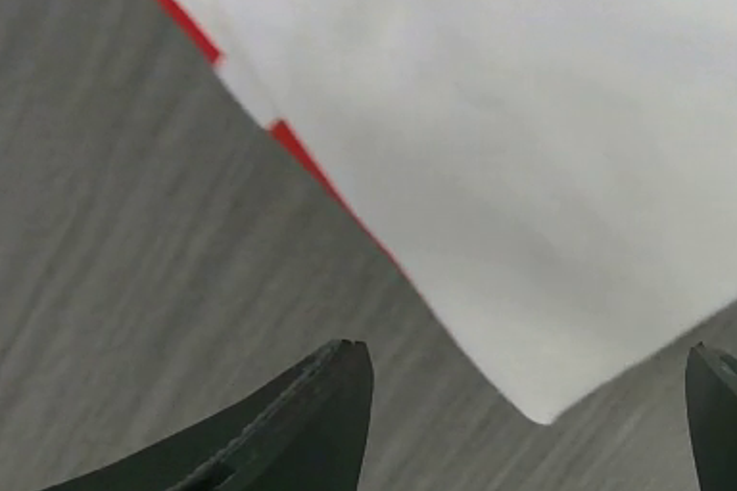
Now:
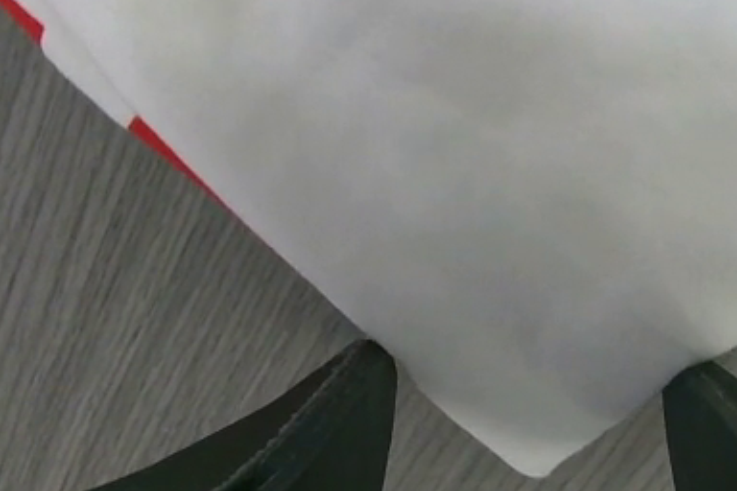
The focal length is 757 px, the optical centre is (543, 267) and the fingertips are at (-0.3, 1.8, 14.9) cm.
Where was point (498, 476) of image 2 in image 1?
[509, 426]
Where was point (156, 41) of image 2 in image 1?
[307, 67]
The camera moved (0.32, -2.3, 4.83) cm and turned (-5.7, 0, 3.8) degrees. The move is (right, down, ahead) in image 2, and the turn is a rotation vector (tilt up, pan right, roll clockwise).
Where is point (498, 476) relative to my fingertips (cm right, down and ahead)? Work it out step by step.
Same point in image 1: (509, 426)
Lens distortion: small
With the camera's turn undone = (509, 426) rotated by (5.7, 0, -3.8) degrees = (518, 351)
Parallax in y = 351 - 476 = -125 px
Pixels from centre = 351 - 267 = 84 px
Depth = (focal length * move down - pixels from centre * move ahead) / parallax = (757 * (-2.3) - 84 * 4.83) / (-125) = (-1741.1 - 405.72) / (-125) = -2146.82 / (-125) = 17.2 cm
Right of the camera = (x - centre x) * depth / focal length = (498 - 543) * 17.2 / 757 = -1.0 cm
Down from the camera = (y - centre y) * depth / focal length = (476 - 267) * 17.2 / 757 = 4.7 cm
From the fingertips = (right, down, depth) - fingertips = (-1.0, 4.7, 17.2) - (-0.3, 1.8, 14.9) = (-0.7, 2.9, 2.3) cm
Between the fingers? no
